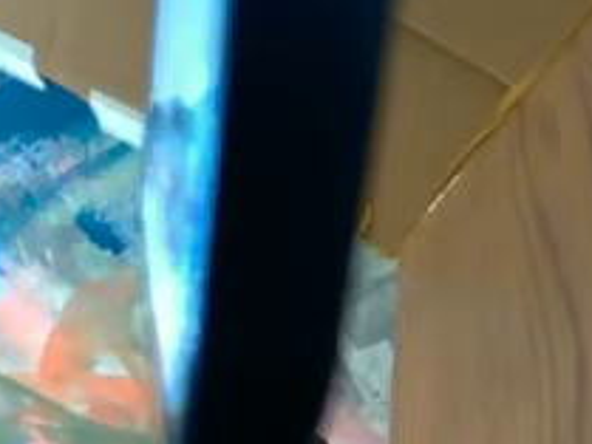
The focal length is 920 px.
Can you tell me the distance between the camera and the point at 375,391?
1.057 m

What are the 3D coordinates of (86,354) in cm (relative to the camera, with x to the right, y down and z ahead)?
(-25.3, 16.1, 109.2)

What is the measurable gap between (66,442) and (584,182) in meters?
0.804

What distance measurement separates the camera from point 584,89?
0.704 metres

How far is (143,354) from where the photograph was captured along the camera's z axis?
108.4cm

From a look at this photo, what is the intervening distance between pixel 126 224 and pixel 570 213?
1.668 feet

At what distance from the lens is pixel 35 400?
1143 millimetres

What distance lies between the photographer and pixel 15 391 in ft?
3.729

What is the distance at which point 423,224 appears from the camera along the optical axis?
0.886 meters

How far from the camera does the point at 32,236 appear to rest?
99.9 centimetres

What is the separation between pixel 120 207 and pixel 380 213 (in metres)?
0.273

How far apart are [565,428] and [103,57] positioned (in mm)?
548

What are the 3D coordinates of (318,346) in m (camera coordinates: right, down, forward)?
(0.001, 0.005, 0.040)

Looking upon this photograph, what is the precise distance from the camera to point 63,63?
2.847 feet

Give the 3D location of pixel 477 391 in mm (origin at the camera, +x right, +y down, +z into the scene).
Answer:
(123, 117, 622)

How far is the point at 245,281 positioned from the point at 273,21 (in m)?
0.010

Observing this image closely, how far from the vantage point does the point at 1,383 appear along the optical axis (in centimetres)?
112.8
